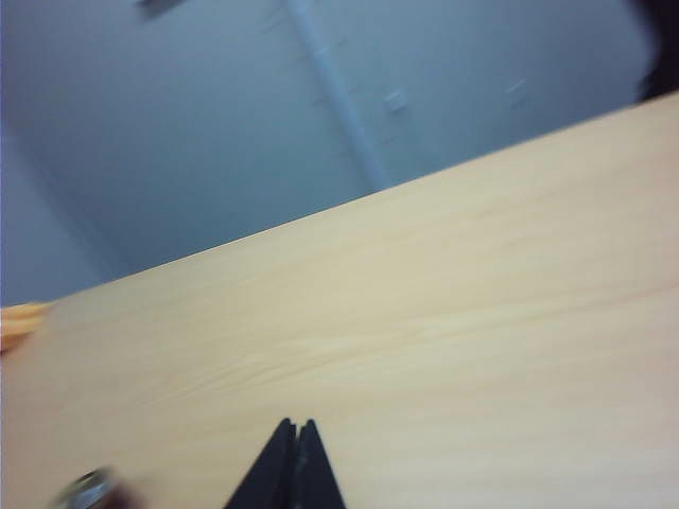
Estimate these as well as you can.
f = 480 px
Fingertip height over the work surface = 17.2 centimetres
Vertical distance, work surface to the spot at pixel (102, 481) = 3.7 centimetres
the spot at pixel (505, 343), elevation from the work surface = 0.0 centimetres
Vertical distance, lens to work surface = 23.5 centimetres
